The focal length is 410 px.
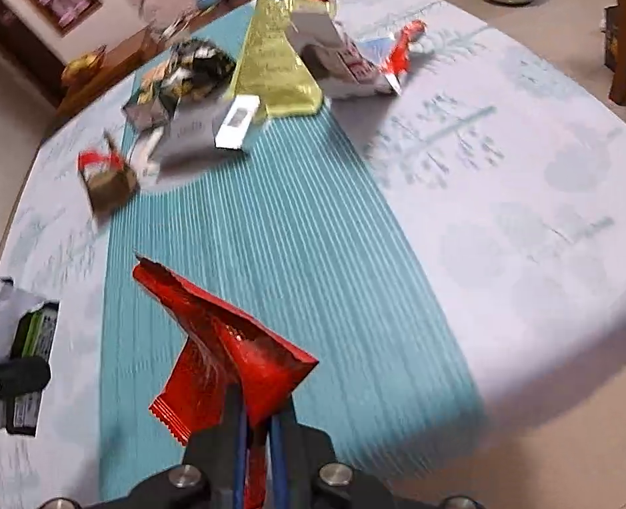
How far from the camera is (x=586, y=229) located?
0.184 m

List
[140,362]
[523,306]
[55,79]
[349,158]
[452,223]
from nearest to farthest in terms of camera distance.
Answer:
[523,306] → [452,223] → [140,362] → [349,158] → [55,79]

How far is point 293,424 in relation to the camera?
0.095m

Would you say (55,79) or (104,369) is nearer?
(104,369)

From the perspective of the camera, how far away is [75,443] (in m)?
0.229

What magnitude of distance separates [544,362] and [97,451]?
268 mm

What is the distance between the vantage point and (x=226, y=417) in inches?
3.68

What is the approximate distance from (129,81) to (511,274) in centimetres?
64.9

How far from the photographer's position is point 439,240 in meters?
0.217

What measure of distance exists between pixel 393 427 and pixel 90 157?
1.215 ft

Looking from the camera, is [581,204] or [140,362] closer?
[581,204]

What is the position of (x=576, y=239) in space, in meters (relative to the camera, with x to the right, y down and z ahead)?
(0.141, -0.011, 0.184)

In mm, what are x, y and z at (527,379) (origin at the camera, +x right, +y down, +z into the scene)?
(99, 53, 161)

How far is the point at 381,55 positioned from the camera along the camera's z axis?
1.096 ft

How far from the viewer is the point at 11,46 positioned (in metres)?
2.426

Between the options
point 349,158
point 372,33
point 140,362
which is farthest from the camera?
point 372,33

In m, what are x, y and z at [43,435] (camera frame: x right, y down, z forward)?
(-0.208, 0.140, 0.245)

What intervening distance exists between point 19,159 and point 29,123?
17.19 inches

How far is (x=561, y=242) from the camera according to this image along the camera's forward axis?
187 millimetres

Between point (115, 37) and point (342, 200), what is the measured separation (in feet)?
6.567

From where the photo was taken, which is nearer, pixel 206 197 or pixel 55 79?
pixel 206 197

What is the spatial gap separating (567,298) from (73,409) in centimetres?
32.4

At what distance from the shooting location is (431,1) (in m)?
0.370
